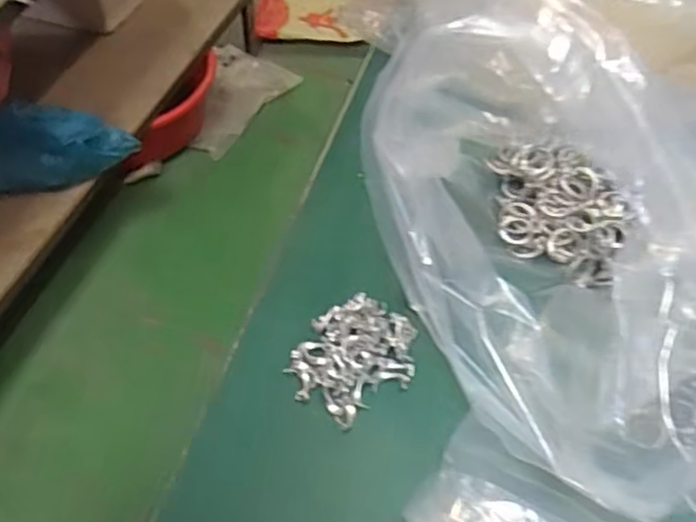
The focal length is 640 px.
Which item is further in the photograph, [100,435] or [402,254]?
[100,435]

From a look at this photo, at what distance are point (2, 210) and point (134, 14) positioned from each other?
68.3 cm

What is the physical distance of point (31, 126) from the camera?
1.037 meters

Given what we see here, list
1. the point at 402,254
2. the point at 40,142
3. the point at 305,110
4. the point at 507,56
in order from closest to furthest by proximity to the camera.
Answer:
the point at 402,254 → the point at 507,56 → the point at 40,142 → the point at 305,110

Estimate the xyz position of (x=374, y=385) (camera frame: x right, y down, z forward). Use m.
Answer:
(0.014, 0.070, 0.365)

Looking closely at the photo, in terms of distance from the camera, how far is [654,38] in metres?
0.514

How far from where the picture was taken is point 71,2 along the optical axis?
54.07 inches

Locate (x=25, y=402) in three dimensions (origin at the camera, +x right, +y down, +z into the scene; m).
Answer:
(-0.580, 0.256, 1.109)

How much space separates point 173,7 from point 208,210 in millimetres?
532

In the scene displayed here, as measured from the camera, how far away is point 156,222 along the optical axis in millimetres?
1345

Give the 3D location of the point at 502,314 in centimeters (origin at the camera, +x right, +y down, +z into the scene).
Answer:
(8.4, 2.9, 36.3)

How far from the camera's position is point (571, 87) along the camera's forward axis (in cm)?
25.6

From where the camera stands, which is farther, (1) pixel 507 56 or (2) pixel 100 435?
(2) pixel 100 435

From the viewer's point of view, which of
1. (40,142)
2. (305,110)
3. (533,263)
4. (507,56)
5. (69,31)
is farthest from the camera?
(305,110)

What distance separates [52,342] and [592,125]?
3.764 feet

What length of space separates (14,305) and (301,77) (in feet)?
2.898

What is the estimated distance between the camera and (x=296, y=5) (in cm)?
173.0

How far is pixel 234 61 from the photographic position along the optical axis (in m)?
1.636

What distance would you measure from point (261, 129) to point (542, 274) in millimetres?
1240

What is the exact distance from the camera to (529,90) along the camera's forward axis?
483 mm

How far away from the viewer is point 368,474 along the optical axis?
34.2 cm

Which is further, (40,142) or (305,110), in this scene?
(305,110)

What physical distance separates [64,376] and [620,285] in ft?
3.607
